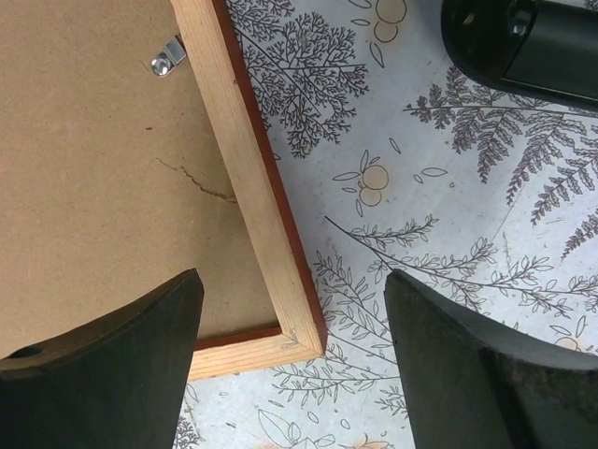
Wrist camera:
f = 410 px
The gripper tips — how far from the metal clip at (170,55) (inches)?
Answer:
3.6in
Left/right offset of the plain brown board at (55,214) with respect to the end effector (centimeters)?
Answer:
10.2cm left
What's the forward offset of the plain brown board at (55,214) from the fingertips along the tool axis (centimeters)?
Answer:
3.4cm
